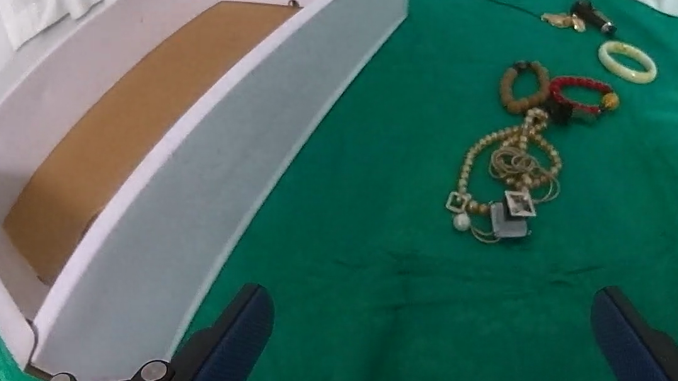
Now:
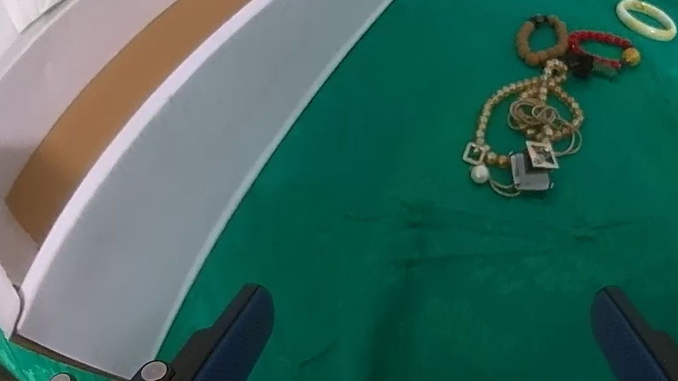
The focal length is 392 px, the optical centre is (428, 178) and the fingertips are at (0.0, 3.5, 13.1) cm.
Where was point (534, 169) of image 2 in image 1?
[512, 217]
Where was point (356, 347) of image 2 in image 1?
out of view
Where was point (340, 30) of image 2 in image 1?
[332, 77]
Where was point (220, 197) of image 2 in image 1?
[218, 239]
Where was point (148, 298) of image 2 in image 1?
[151, 334]
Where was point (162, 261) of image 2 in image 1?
[164, 300]
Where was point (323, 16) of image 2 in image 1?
[316, 65]
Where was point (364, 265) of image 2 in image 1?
[355, 308]
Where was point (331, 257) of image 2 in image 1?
[323, 299]
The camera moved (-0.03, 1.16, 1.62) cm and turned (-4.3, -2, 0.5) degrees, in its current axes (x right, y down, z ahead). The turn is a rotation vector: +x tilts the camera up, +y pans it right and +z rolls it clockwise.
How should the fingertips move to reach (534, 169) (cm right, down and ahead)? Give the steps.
Same point in image 1: (512, 217)
Lens distortion: too large to triangulate
Estimated depth ≈ 23.3 cm
Right of the camera ≈ 6.5 cm
Down from the camera ≈ -0.6 cm
From the fingertips = (right, down, depth) - fingertips = (6.5, -0.6, 23.3) - (0.0, 3.5, 13.1) = (6.5, -4.1, 10.2) cm
Would closing now pinch that exact spot? no
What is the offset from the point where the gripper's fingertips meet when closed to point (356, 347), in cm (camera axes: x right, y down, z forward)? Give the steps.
Same point in image 1: out of view, so can't triangulate
Estimated depth ≈ 16.3 cm
Right of the camera ≈ -3.2 cm
Down from the camera ≈ 7.7 cm
From the fingertips = (right, down, depth) - fingertips = (-3.2, 7.7, 16.3) - (0.0, 3.5, 13.1) = (-3.2, 4.2, 3.2) cm
Would closing now pinch that exact spot? no
